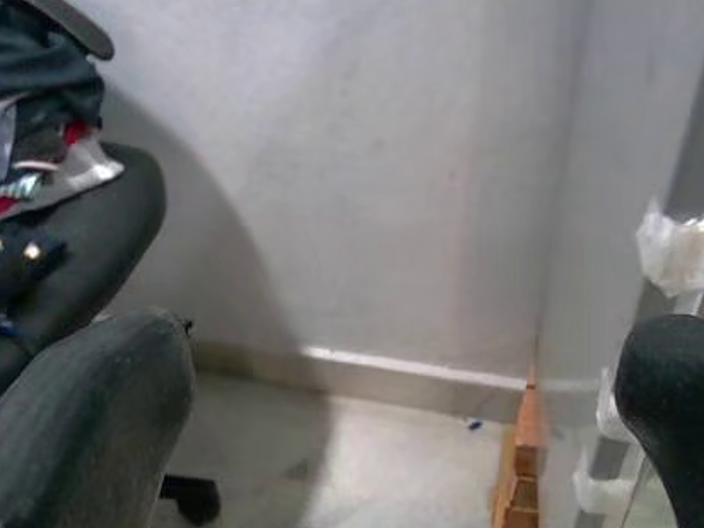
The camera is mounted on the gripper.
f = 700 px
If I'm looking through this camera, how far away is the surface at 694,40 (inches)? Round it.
Estimated at 12 in.
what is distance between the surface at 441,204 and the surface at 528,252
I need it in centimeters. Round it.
The distance is about 13 cm.
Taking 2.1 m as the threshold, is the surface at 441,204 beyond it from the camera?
no
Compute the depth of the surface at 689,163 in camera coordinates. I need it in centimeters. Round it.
It's 31 cm away.
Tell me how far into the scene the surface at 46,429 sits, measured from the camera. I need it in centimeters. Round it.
6 cm, roughly.
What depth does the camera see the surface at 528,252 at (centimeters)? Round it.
The surface at 528,252 sits about 88 cm away.
